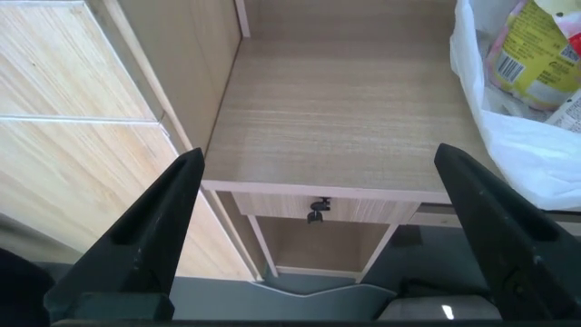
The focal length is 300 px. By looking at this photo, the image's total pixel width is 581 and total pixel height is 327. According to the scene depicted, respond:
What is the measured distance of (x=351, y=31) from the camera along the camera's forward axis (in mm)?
588

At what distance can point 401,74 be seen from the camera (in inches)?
20.19

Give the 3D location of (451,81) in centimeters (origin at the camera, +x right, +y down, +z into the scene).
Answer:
(27.0, -14.9, 50.3)

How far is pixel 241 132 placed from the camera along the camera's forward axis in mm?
449

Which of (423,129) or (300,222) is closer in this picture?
(423,129)

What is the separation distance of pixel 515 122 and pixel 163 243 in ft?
1.216

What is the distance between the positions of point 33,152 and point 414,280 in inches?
41.37

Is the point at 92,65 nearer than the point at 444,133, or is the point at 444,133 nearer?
the point at 92,65

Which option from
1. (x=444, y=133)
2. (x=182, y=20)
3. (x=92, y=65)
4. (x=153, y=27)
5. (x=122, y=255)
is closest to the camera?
(x=122, y=255)

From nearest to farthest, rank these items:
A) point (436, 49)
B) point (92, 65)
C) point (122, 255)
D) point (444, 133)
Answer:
point (122, 255), point (92, 65), point (444, 133), point (436, 49)

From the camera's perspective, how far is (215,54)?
1.473 ft

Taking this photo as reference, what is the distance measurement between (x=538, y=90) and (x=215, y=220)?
0.548 m

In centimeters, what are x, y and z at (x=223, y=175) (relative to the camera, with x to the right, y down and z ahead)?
(-9.3, 0.8, 40.9)

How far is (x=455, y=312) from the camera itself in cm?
95.0

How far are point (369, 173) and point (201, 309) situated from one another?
0.830m

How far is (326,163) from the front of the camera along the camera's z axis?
41.4cm

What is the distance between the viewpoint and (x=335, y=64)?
531 mm

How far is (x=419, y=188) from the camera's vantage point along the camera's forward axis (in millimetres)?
390

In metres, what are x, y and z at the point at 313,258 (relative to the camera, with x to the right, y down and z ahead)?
(0.069, 0.279, 0.944)

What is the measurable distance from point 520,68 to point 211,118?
0.466 m

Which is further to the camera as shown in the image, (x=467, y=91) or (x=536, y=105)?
(x=536, y=105)

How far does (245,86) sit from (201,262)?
543 mm

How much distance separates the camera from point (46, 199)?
525 millimetres
